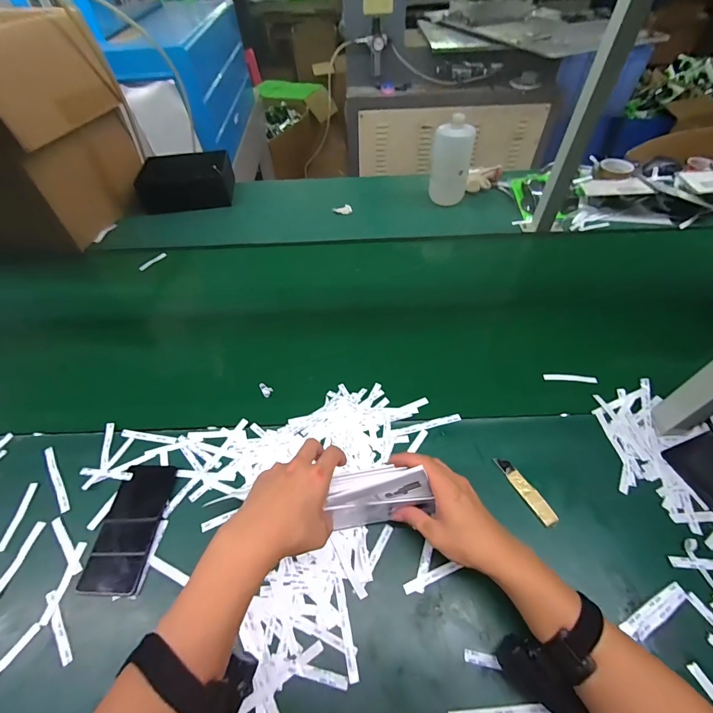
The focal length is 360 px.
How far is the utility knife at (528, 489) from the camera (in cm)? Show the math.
Edges: (500, 459), (553, 526)
True size parallel to the image plane ≈ 12.0 cm
Size in pixels = sqrt((553 - 500)^2 + (526 - 459)^2) = 85 px
Depth = focal length * true size / size in pixels = 360 * 12.0 / 85 = 50.8 cm
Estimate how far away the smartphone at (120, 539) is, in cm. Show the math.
Edges: (153, 466), (105, 595)
True size parallel to the image plane ≈ 18.8 cm
Size in pixels = sqrt((153 - 105)^2 + (595 - 466)^2) = 138 px
Depth = focal length * true size / size in pixels = 360 * 18.8 / 138 = 49.0 cm
